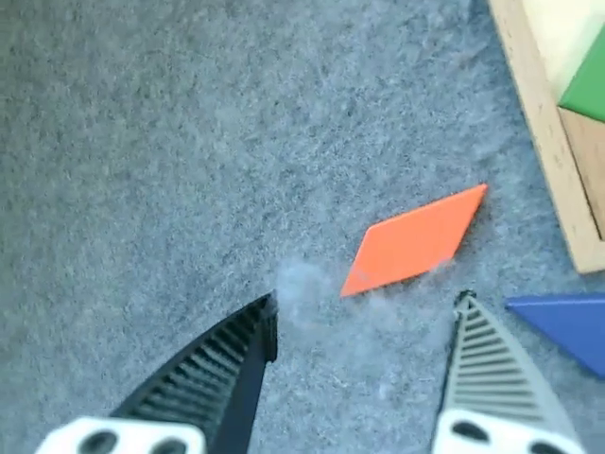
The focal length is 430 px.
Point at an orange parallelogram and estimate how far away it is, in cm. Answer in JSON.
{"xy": [416, 238], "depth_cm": 17.0}
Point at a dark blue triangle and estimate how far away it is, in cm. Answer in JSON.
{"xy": [567, 326], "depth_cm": 15.2}
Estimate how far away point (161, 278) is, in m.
0.24
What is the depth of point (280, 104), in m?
0.20
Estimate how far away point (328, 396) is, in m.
0.21
